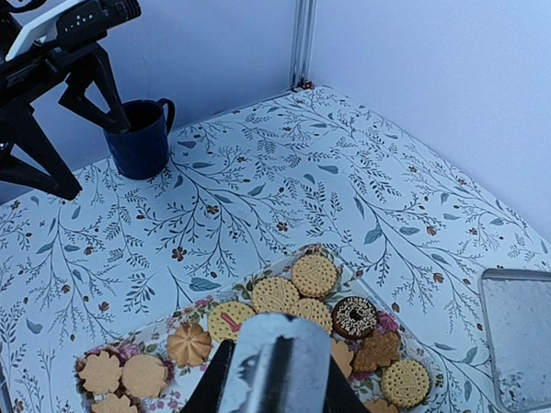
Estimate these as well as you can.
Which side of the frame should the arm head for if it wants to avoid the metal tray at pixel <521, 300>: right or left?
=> left
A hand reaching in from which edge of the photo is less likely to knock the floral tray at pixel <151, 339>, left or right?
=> right
